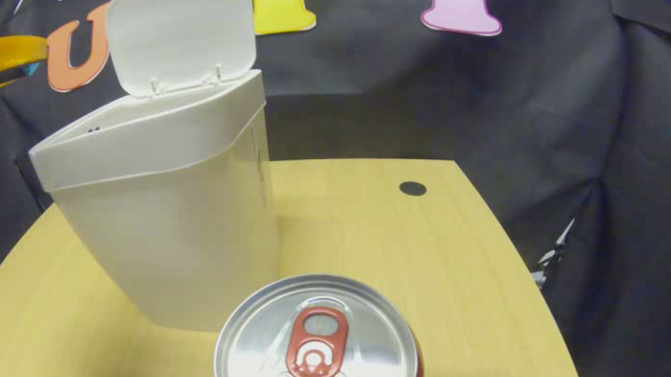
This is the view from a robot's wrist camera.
The z-distance from the camera to the bin located at column 169, row 215 is 217 mm.
The pop can located at column 318, row 364 is at a depth of 79 mm.
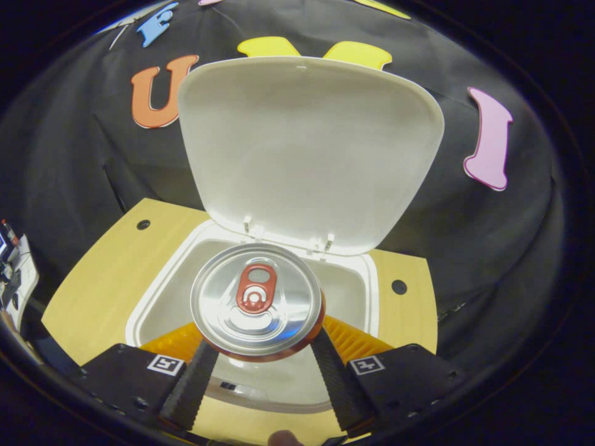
The z-distance from the camera to the pop can located at column 256, row 300 is 90 mm.
The white garbage bin located at column 160, row 291 is at a depth of 132 mm.
